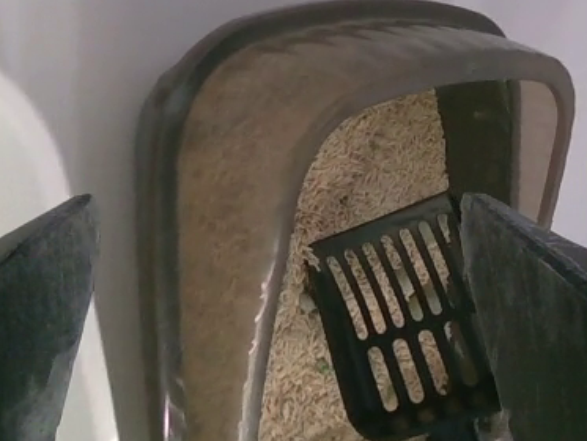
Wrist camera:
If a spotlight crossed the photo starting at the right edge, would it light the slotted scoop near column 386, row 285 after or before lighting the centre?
Before.
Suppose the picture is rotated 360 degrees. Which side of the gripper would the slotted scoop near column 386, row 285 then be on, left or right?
Right.
